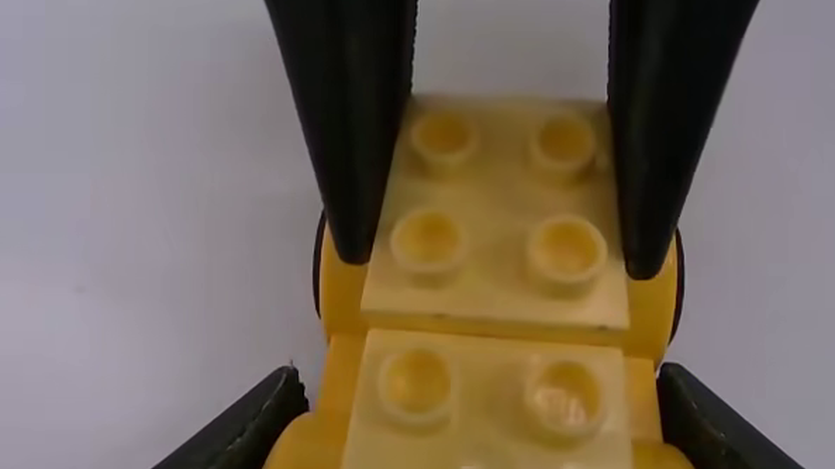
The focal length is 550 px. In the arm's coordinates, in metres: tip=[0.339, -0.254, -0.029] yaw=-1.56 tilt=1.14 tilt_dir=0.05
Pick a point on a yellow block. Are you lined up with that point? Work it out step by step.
Yellow block: pixel (476, 434)
Going straight down, the gripper lands at: (465, 400)
Offset right in the image ≈ 0.004 m
Offset up in the image ≈ -0.016 m
Image right, in the arm's axes = (cos(yaw), sin(yaw)) = (cos(-1.56), sin(-1.56)) = (0.011, -1.000)
Image up, in the arm's axes = (-sin(yaw), cos(yaw)) = (1.000, 0.011)
Move = offset right * image right + offset up * image up = 0.004 * (0.011, -1.000) + (-0.016) * (1.000, 0.011) = (-0.016, -0.004) m
Goal = tip + move = (0.339, -0.254) + (-0.016, -0.004) = (0.323, -0.258) m
Length of the move = sqrt((-0.016)^2 + (-0.004)^2) = 0.016 m
Lined up (within 0.02 m)? 0.016 < 0.02, so yes
